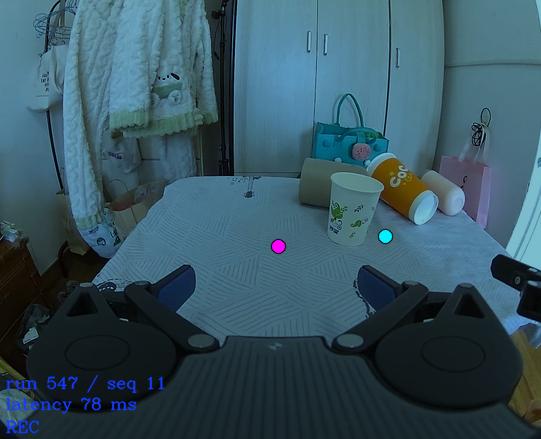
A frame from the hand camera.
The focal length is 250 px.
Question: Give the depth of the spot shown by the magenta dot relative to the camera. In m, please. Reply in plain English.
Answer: The spot shown by the magenta dot sits 0.309 m from the camera.

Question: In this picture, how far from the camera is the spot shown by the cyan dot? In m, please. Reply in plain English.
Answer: The spot shown by the cyan dot has a depth from the camera of 0.332 m.

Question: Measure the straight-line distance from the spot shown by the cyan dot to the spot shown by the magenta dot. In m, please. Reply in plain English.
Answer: Measured point to point, the spot shown by the cyan dot and the spot shown by the magenta dot are 0.155 m apart.

